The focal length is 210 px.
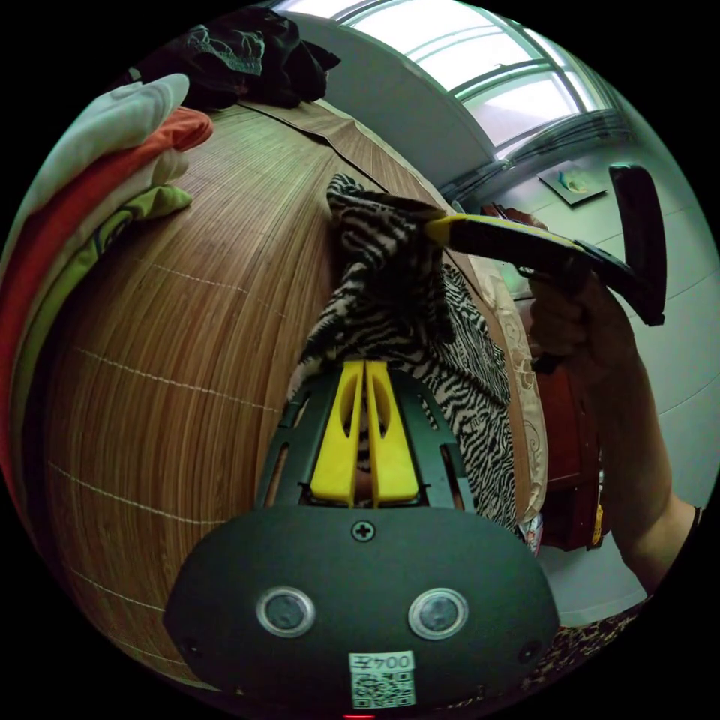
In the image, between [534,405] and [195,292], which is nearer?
[195,292]

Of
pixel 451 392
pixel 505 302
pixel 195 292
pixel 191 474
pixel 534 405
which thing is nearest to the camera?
pixel 191 474

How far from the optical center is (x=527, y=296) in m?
1.333

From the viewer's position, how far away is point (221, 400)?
14.4 centimetres

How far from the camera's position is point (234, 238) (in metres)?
0.184

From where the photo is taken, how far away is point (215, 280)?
0.163m

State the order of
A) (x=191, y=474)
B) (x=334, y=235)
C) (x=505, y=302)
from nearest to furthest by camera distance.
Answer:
(x=191, y=474)
(x=334, y=235)
(x=505, y=302)

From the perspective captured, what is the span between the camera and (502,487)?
493 mm

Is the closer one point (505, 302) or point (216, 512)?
point (216, 512)

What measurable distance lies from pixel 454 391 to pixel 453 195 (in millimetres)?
2966

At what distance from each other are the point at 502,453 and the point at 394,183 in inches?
42.33

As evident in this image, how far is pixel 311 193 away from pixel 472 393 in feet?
1.814

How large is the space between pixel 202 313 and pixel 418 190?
4.427 ft

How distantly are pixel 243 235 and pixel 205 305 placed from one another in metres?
0.105

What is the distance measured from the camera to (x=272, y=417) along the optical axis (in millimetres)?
171

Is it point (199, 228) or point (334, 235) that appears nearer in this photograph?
point (199, 228)

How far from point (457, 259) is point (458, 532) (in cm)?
105.4

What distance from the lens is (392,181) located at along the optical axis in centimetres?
66.8

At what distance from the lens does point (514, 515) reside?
1.711ft

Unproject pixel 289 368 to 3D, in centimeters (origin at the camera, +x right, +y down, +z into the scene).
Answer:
(-7.1, 0.1, 19.6)

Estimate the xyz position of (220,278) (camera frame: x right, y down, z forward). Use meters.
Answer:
(-0.138, -0.085, 0.166)

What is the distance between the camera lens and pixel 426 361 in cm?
37.0

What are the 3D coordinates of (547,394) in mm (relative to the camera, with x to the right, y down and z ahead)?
(1179, 173, 1044)
